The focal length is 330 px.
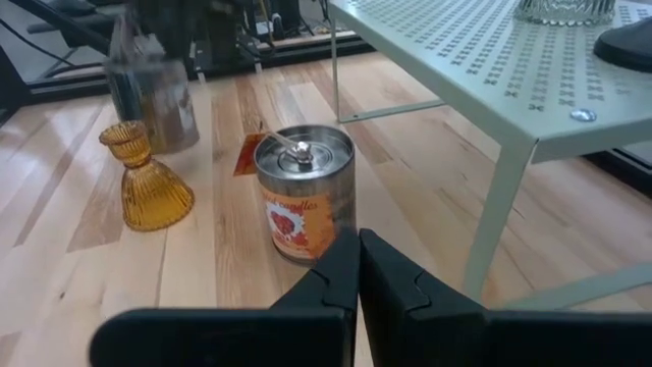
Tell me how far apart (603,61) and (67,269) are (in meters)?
0.414

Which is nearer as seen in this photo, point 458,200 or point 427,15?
point 427,15

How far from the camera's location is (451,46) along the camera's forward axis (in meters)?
0.215

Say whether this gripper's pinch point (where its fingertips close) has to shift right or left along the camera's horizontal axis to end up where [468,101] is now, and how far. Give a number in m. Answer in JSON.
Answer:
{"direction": "right", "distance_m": 0.057}

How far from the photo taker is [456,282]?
9.85 inches

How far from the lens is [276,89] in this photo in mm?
566

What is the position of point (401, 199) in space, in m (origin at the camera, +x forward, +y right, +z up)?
(0.327, 0.073, -0.013)

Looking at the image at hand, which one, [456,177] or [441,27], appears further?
[456,177]

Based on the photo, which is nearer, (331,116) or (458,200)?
(458,200)

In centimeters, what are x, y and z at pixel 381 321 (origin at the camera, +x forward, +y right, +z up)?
(7.4, 1.2, -3.0)

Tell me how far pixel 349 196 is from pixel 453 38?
13.2 centimetres

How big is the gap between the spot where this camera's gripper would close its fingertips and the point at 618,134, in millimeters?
117

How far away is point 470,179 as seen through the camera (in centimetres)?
34.6

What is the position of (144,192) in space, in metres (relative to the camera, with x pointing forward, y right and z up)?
(0.307, -0.169, -0.006)

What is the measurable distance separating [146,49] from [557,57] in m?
0.366

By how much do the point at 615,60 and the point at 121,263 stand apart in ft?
1.229

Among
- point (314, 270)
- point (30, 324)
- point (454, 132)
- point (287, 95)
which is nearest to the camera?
point (314, 270)

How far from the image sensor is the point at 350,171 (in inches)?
9.36

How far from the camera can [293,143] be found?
0.254 meters

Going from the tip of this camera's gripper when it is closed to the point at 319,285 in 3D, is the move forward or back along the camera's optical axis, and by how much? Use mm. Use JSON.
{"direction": "back", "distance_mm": 43}

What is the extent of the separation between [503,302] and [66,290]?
33.5cm

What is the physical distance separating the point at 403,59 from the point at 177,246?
24.2cm

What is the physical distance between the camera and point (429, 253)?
27.3cm

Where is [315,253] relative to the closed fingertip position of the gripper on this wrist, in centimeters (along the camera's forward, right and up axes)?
(15.2, -2.0, -3.4)

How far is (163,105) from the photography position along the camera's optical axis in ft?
1.147

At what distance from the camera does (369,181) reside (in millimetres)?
353

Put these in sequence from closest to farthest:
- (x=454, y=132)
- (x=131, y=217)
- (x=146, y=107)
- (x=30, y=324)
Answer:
(x=30, y=324), (x=131, y=217), (x=146, y=107), (x=454, y=132)
